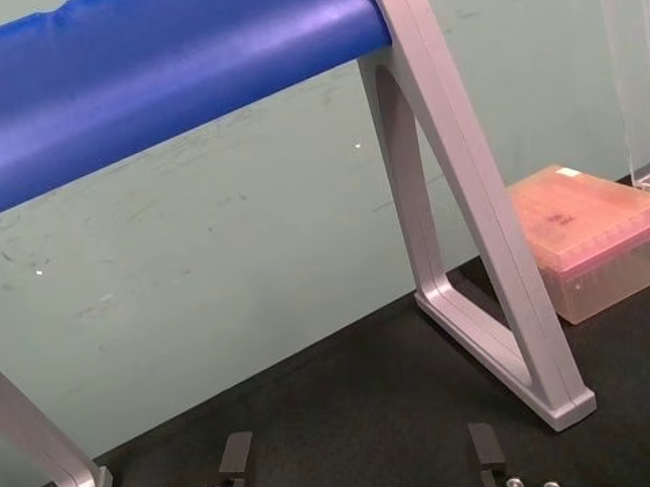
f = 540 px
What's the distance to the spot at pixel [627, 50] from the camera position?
In camera coordinates, the spot at pixel [627, 50] has a depth of 0.293 m.
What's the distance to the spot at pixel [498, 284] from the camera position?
In camera coordinates, the spot at pixel [498, 284] has a depth of 0.248 m.
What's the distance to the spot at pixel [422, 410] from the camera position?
In camera coordinates, the spot at pixel [422, 410] has a depth of 0.315 m.
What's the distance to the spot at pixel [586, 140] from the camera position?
In camera coordinates, the spot at pixel [586, 140] has a depth of 0.773 m.
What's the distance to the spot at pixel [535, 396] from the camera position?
In camera coordinates, the spot at pixel [535, 396] has a depth of 0.272 m.
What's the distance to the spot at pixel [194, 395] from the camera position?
In camera coordinates, the spot at pixel [194, 395] has a depth of 0.720 m.
